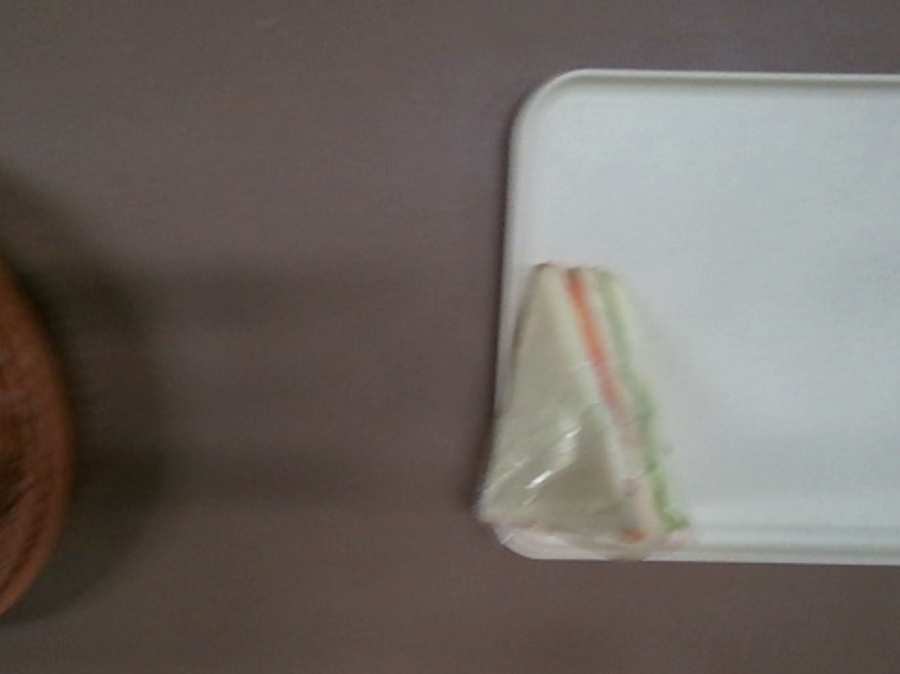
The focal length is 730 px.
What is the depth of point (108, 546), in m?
0.45
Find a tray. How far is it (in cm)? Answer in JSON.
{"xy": [795, 270], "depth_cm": 39.2}
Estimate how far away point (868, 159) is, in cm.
37.5
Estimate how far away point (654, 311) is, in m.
0.40
